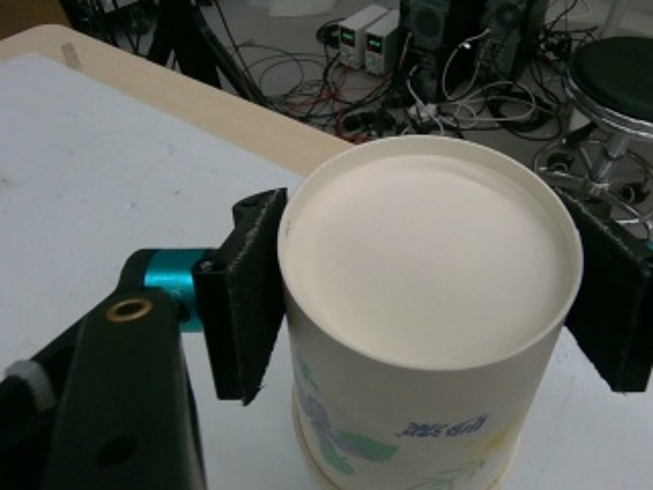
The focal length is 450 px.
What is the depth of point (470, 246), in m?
0.09
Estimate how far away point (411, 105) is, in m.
1.50
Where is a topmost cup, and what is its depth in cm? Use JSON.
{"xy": [429, 235], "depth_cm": 9.2}
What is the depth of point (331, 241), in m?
0.09
